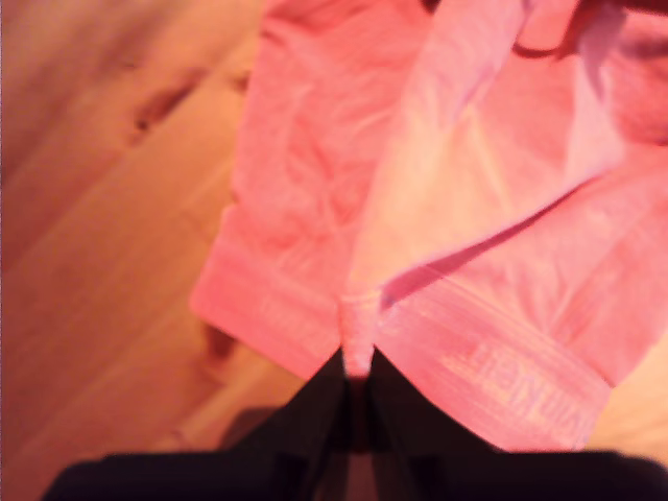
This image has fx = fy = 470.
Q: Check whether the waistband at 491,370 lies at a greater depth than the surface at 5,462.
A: No
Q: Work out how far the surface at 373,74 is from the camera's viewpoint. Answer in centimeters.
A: Approximately 24.2 centimeters
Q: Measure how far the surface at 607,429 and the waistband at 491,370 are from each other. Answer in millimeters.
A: Approximately 49 millimeters
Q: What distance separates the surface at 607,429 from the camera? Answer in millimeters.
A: Approximately 189 millimeters
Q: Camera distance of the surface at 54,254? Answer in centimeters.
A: Approximately 27.8 centimeters
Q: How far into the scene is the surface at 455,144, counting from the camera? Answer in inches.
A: Approximately 8.9 inches
